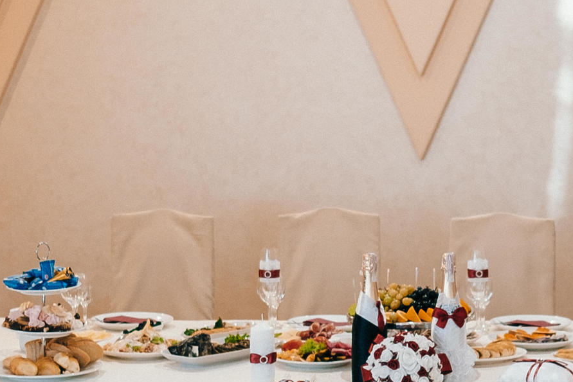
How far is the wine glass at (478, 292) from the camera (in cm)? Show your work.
Edge pixels: (477, 250), (482, 333)
True size ≈ 24.1 cm
Apparent size = √((482 - 477)² + (333 - 250)²) = 83 px
Focal length ≈ 1600 px
Distance from the camera = focal length · true size / apparent size = 1600 · 24.1 / 83 = 464.6 cm
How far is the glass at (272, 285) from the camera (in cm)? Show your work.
Edge pixels: (264, 250), (274, 321)
True size ≈ 21.4 cm
Apparent size = √((274 - 264)² + (321 - 250)²) = 72 px
Distance from the camera = focal length · true size / apparent size = 1600 · 21.4 / 72 = 475.6 cm
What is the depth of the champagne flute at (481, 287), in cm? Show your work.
Edge pixels: (478, 250), (482, 334)
True size ≈ 24.1 cm
Apparent size = √((482 - 478)² + (334 - 250)²) = 84 px
Distance from the camera = focal length · true size / apparent size = 1600 · 24.1 / 84 = 459.0 cm
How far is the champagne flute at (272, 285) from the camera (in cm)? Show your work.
Edge pixels: (265, 249), (275, 320)
True size ≈ 21.6 cm
Apparent size = √((275 - 265)² + (320 - 249)²) = 72 px
Distance from the camera = focal length · true size / apparent size = 1600 · 21.6 / 72 = 480.0 cm
